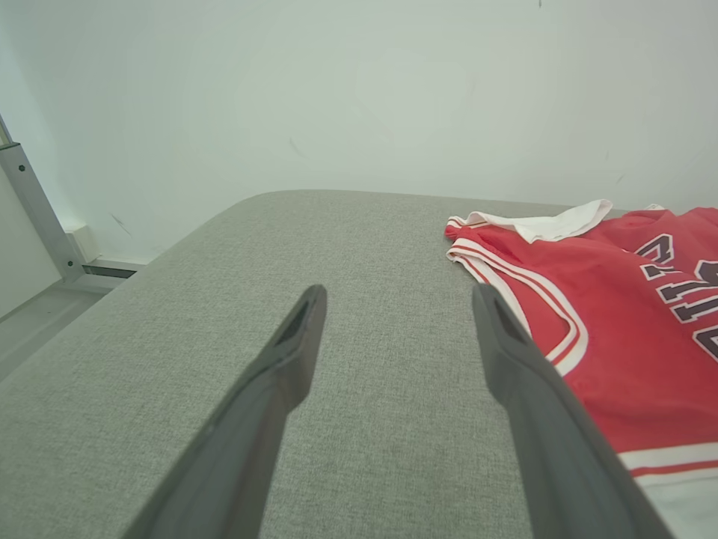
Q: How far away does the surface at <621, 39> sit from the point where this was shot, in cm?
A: Roughly 49.3 centimetres from the viewpoint.
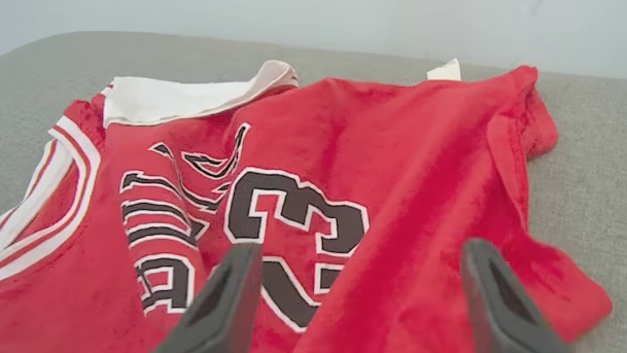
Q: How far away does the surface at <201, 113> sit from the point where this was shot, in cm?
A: Roughly 35.5 centimetres from the viewpoint.
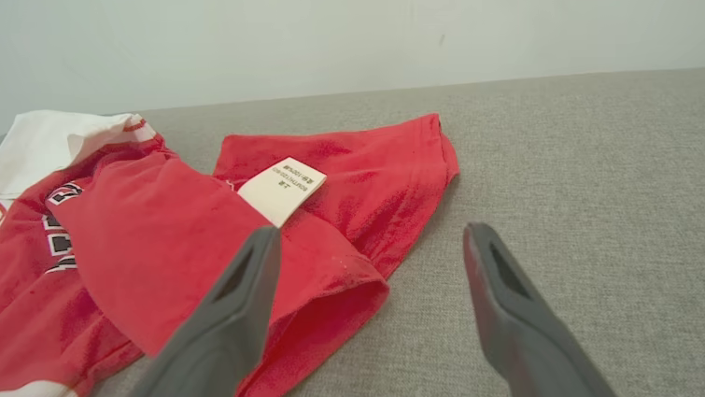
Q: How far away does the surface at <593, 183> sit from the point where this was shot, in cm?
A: Roughly 23.5 centimetres from the viewpoint.
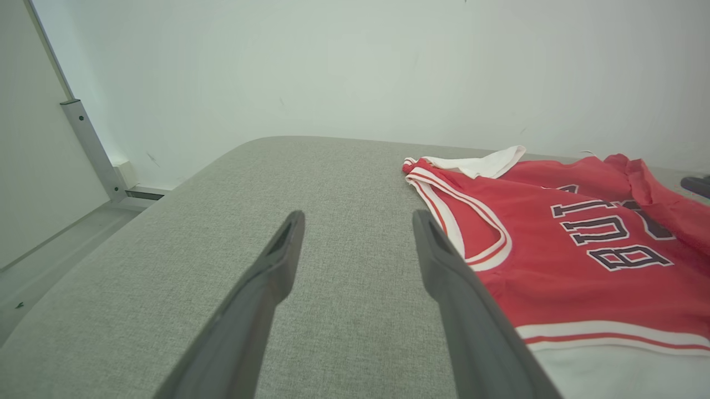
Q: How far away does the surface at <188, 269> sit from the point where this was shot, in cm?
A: Roughly 24.6 centimetres from the viewpoint.
